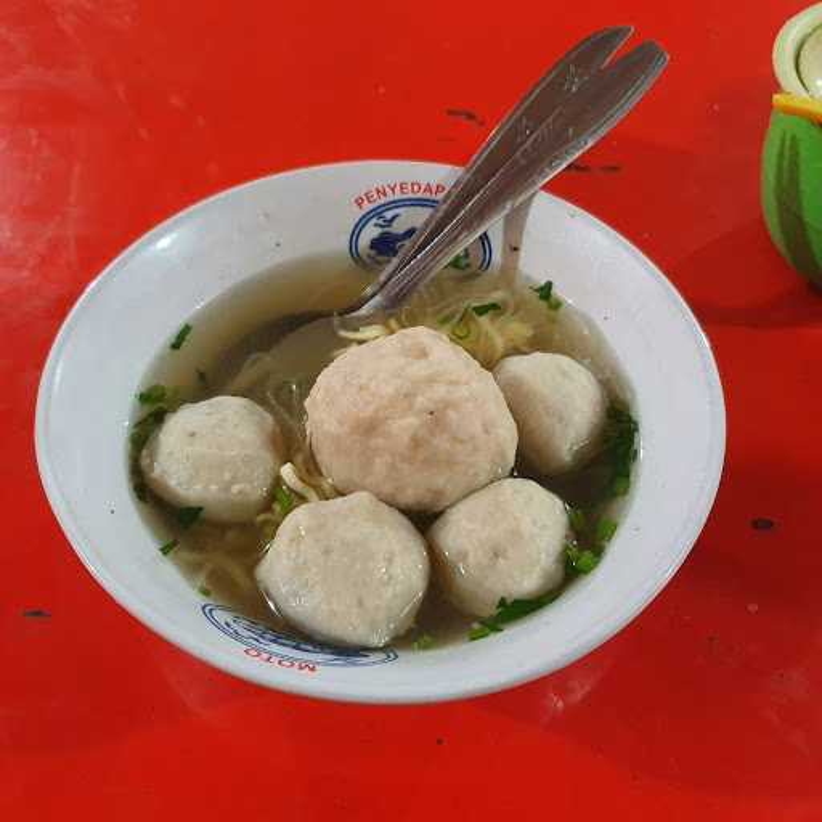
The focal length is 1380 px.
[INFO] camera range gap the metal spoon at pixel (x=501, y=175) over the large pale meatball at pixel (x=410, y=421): 2 inches.
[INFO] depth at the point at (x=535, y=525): 13 inches.
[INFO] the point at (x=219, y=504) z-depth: 14 inches.
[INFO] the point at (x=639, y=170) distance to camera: 18 inches.
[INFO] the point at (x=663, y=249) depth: 17 inches.
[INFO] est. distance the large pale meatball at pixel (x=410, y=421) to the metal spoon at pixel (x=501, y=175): 4 inches.
